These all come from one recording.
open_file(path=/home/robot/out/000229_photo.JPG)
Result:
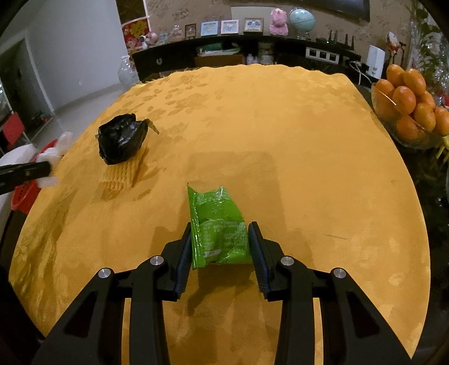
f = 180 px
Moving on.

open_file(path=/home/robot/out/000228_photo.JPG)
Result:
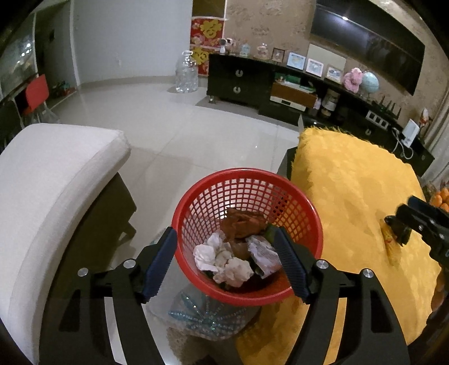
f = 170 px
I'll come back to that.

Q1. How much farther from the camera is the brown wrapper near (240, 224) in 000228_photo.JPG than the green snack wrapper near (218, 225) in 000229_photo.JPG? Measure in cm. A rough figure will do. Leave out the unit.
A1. 17

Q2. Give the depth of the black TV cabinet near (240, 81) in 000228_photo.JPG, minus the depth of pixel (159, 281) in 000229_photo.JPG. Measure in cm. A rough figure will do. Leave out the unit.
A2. 106

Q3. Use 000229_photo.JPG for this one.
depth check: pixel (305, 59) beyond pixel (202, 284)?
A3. yes

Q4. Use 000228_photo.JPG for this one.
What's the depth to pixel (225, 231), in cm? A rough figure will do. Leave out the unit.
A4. 27

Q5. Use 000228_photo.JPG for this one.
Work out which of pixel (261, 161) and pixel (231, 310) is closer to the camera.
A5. pixel (231, 310)

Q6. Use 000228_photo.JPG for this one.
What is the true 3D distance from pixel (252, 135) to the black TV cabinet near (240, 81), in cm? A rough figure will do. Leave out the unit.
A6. 45

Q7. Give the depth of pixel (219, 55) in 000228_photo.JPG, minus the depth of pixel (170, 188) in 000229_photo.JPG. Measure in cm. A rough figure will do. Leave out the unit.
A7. 83

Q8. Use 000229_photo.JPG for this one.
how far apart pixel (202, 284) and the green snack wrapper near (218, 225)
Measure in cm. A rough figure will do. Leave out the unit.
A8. 5

